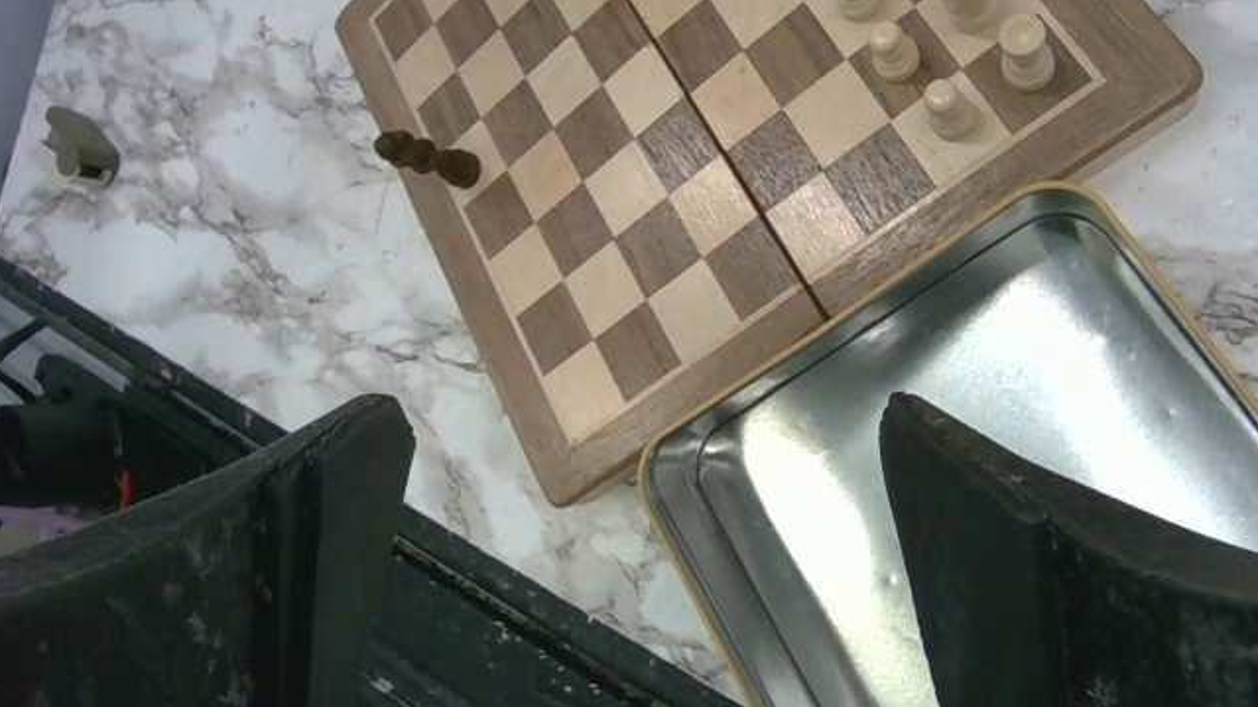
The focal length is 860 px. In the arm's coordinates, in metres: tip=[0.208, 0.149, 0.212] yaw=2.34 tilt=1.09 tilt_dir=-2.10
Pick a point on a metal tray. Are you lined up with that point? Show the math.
Metal tray: pixel (1032, 331)
Where the gripper would land if lowered vertically: (899, 423)
Offset right in the image ≈ 0.050 m
Offset up in the image ≈ 0.031 m
Image right, in the arm's axes = (cos(yaw), sin(yaw)) = (cos(2.34), sin(2.34)) = (-0.696, 0.718)
Image up, in the arm's axes = (-sin(yaw), cos(yaw)) = (-0.718, -0.696)
Move = offset right · image right + offset up · image up = 0.050 · (-0.696, 0.718) + 0.031 · (-0.718, -0.696) = (-0.057, 0.014) m
Goal = tip + move = (0.208, 0.149) + (-0.057, 0.014) = (0.151, 0.163) m
Distance to move = √((-0.057)² + 0.014²) = 0.059 m
Lined up (within 0.02 m)? 0.059 ≥ 0.02, so no
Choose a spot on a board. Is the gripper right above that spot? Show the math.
Board: pixel (593, 30)
Where the gripper would land if lowered vertically: (899, 423)
Offset right in the image ≈ -0.117 m
Offset up in the image ≈ 0.171 m
Image right, in the arm's axes = (cos(yaw), sin(yaw)) = (cos(2.34), sin(2.34)) = (-0.696, 0.718)
Image up, in the arm's axes = (-sin(yaw), cos(yaw)) = (-0.718, -0.696)
Move = offset right · image right + offset up · image up = -0.117 · (-0.696, 0.718) + 0.171 · (-0.718, -0.696) = (-0.041, -0.203) m
Goal = tip + move = (0.208, 0.149) + (-0.041, -0.203) = (0.167, -0.054) m
Distance to move = √((-0.041)² + (-0.203)²) = 0.207 m
Lined up (within 0.02 m)? 0.207 ≥ 0.02, so no
